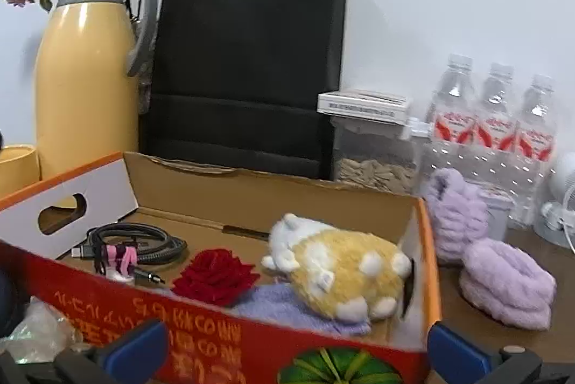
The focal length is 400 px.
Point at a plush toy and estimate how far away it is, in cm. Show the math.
Position in the image: (350, 276)
Opposite edges: (324, 315), (345, 231)
Span in the image = √((345 − 324)² + (315 − 231)²) = 87 px
Actual span ≈ 5.4 cm
Distance from the camera = focal length × actual span ÷ span in the image = 400 × 5.4 ÷ 87 = 24.8 cm
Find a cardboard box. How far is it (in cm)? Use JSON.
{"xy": [239, 361], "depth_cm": 18.5}
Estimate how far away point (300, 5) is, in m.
0.429
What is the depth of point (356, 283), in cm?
23.5
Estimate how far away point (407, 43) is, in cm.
51.9
